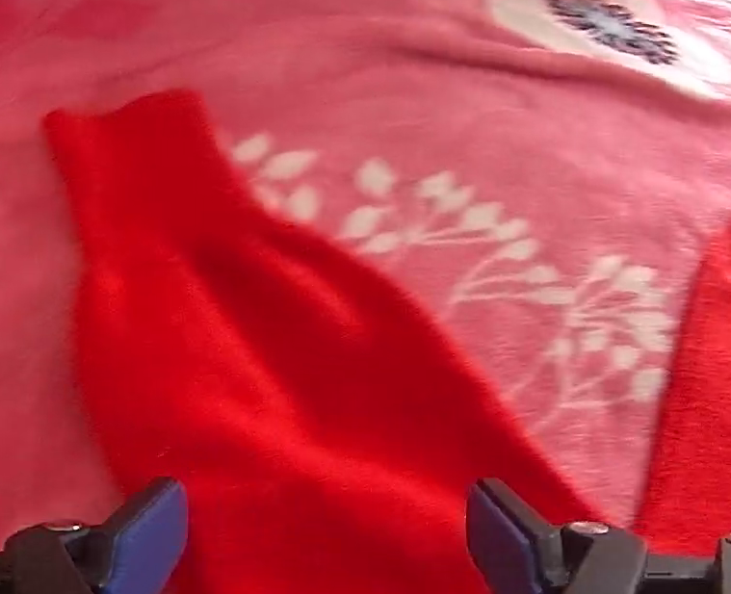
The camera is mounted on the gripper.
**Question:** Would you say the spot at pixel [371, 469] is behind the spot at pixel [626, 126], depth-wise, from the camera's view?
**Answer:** nope

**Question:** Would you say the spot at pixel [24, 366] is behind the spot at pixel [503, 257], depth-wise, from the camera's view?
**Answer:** nope

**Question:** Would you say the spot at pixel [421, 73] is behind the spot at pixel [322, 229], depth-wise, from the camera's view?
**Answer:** yep

